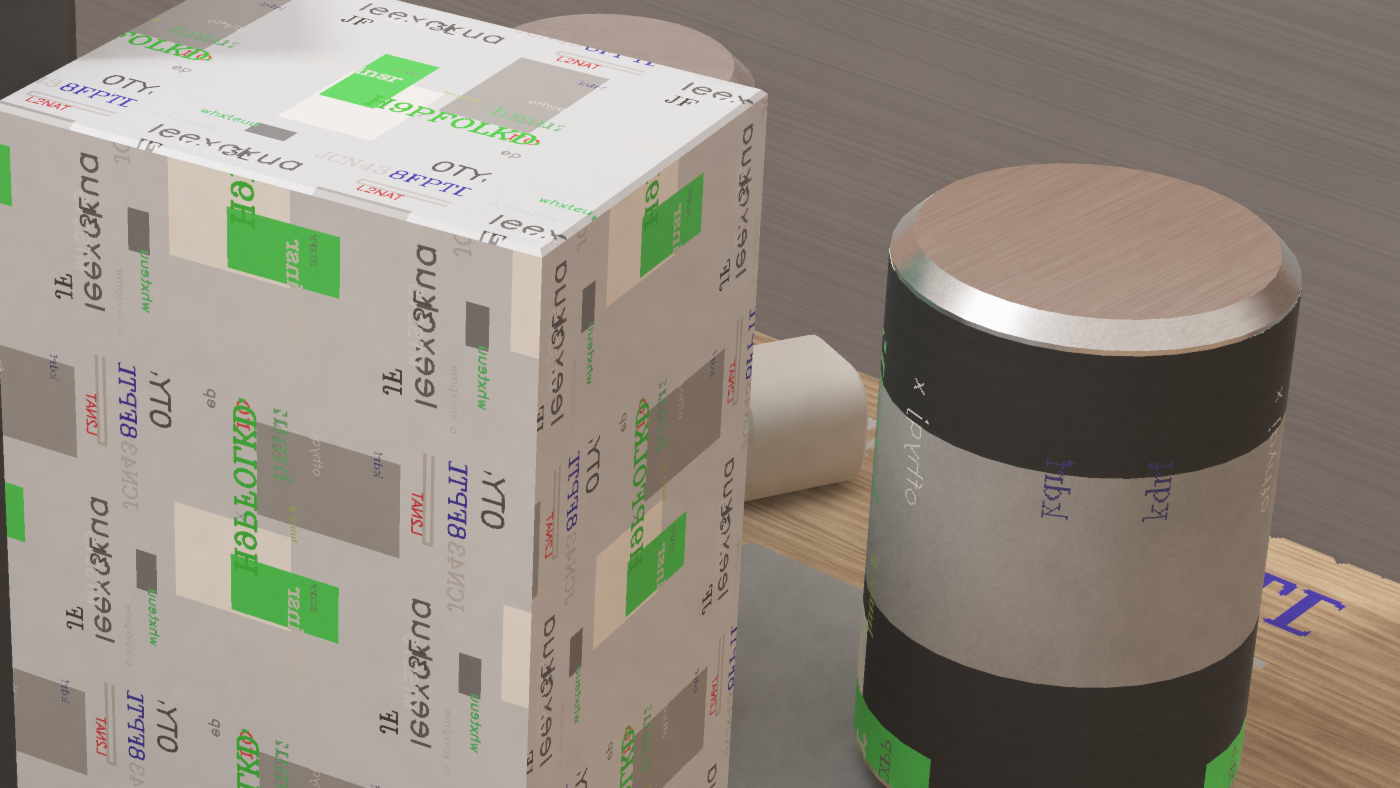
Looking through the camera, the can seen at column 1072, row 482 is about 0.672 m away.
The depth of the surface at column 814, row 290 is 1.154 m.
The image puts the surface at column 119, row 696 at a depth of 0.591 m.
